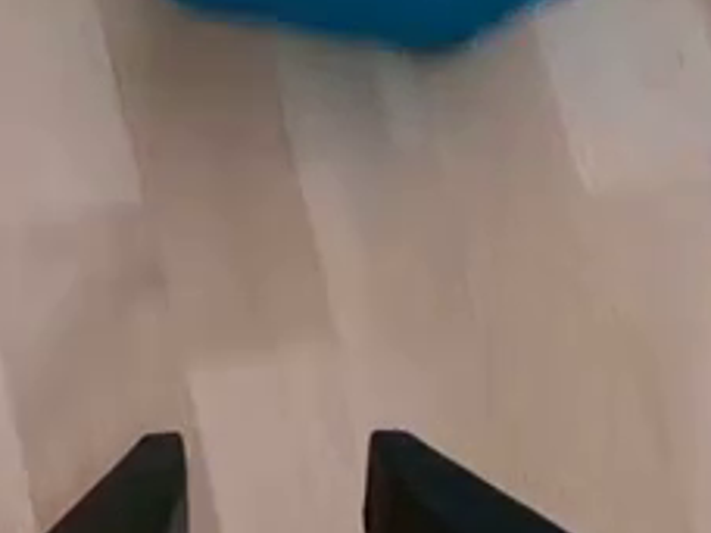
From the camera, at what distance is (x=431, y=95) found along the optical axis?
1.077ft

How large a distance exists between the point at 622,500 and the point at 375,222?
110mm

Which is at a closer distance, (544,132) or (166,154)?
(166,154)

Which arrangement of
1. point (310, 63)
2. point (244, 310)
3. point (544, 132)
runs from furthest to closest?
point (544, 132) → point (310, 63) → point (244, 310)

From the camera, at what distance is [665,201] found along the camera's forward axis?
351mm

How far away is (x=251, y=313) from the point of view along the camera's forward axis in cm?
28.4

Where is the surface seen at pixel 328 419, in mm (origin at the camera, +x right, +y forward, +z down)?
(-8, 285, 43)

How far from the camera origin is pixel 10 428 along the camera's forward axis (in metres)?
0.250

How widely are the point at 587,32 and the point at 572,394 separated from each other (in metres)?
0.123

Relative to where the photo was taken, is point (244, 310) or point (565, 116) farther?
point (565, 116)

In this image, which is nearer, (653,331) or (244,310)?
(244,310)

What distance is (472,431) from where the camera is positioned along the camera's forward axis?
0.988ft

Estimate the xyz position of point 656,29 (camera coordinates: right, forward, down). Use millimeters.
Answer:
(98, 370, -79)

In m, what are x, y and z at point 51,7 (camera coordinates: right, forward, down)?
(-0.088, 0.287, -0.075)

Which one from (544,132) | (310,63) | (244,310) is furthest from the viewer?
(544,132)

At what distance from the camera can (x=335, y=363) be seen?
29.0 centimetres

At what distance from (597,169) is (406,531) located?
26.9cm

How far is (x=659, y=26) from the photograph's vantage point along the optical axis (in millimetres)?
371

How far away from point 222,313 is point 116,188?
46 millimetres

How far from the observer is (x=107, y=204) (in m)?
0.277

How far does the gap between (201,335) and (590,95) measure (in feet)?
0.515

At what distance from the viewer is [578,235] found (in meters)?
0.335

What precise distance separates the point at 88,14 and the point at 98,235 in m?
0.067
